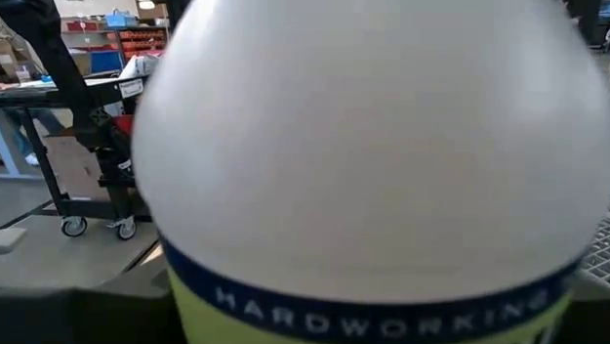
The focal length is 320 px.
The distance between the camera and the spot at (x=127, y=239) comes out to 1.77 meters.
The spot at (x=16, y=142) and the spot at (x=248, y=174) differ in depth, and the closer of them is the spot at (x=248, y=174).
Between the spot at (x=207, y=158) and the spot at (x=121, y=211), the one more in the foreground is the spot at (x=207, y=158).
Measured from the camera, the spot at (x=522, y=332) is 0.05 meters away.
The distance of the spot at (x=522, y=332) from the spot at (x=13, y=100) is about 2.01 meters.
The range from the camera to the spot at (x=13, y=100) is 1.46 meters.
The distance from the spot at (x=248, y=174) to the spot at (x=127, y=239) is 2.02 meters.
